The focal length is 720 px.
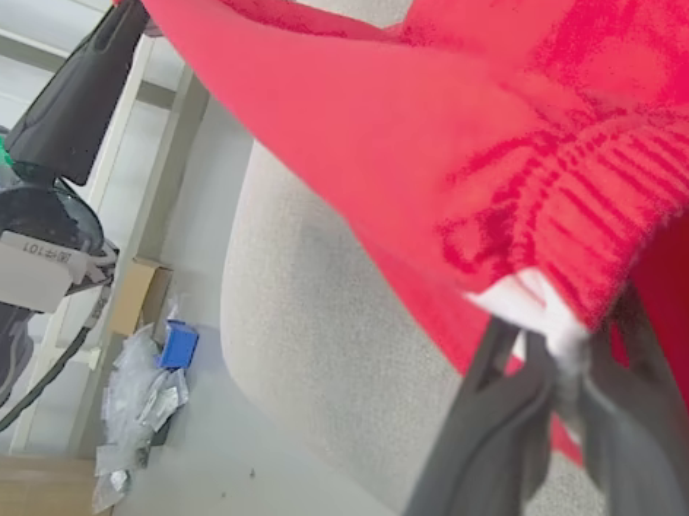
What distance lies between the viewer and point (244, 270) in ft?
1.840

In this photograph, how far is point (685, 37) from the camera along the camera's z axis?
0.563ft

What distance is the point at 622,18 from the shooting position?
19.5 centimetres

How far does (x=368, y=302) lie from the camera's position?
0.344 m

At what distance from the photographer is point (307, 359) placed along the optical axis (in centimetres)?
41.1

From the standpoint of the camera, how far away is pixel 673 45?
0.174 meters

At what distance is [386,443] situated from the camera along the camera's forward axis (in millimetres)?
315

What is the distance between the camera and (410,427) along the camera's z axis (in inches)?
11.72
